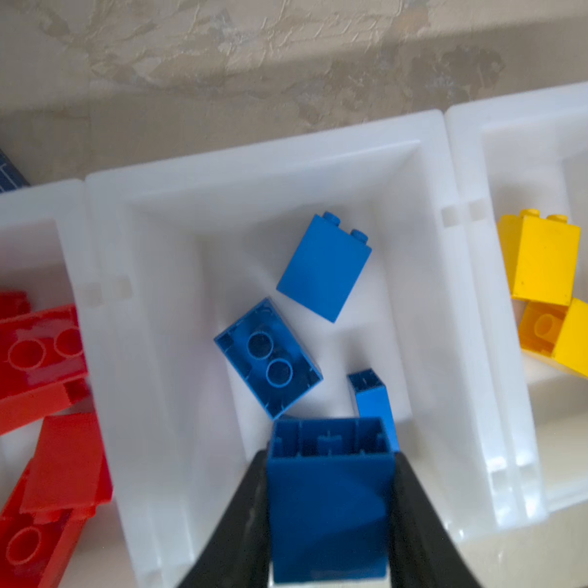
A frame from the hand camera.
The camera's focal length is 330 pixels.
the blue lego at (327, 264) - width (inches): 1.2
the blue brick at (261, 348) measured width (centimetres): 3.1
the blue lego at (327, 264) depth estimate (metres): 0.154
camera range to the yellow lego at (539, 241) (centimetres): 16.2
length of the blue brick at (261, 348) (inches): 1.8
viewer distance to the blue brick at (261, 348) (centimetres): 16.1
